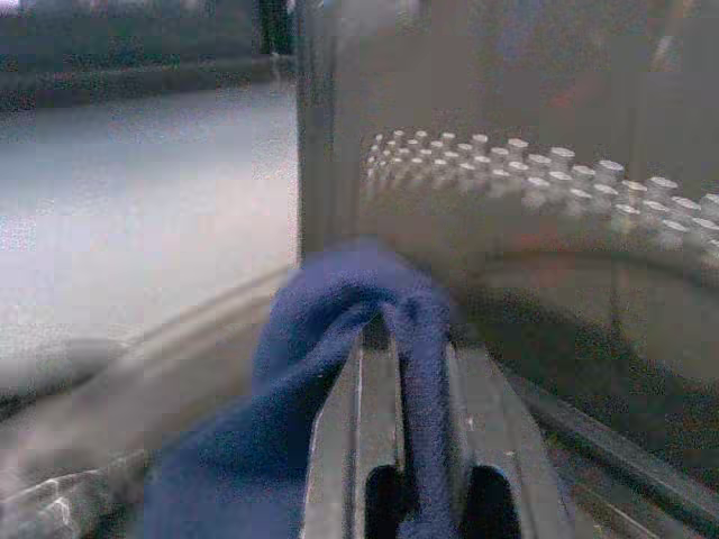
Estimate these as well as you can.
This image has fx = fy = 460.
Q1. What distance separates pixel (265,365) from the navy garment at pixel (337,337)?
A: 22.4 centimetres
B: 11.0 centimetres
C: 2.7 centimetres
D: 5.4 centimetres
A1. C

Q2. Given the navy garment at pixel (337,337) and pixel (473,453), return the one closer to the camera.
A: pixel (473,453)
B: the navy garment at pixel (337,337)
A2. A

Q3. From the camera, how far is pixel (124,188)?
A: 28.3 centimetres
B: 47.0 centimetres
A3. B

